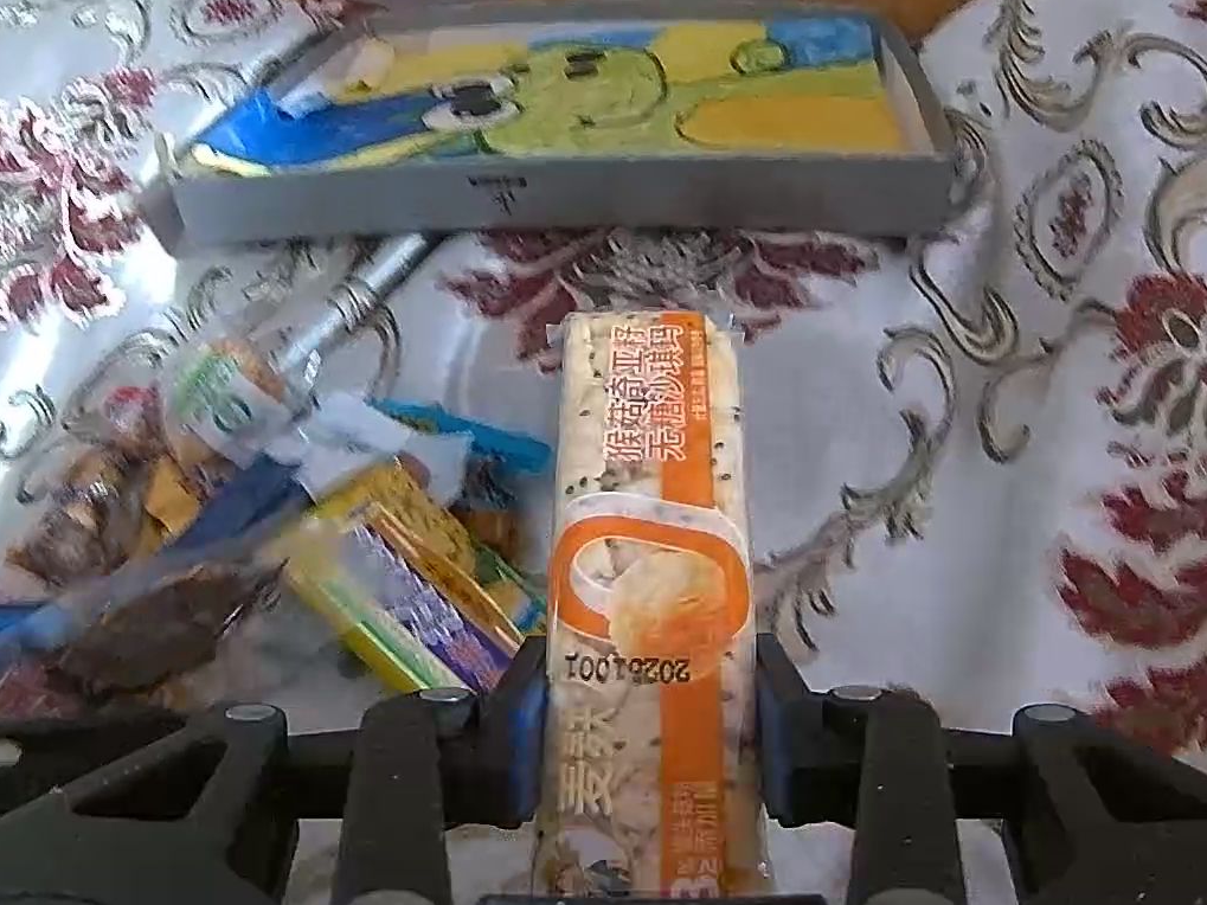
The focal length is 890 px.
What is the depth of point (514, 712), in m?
0.103
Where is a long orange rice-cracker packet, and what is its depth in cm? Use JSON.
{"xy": [650, 780], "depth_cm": 11.2}
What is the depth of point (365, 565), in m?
0.243
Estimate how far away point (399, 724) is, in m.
0.086
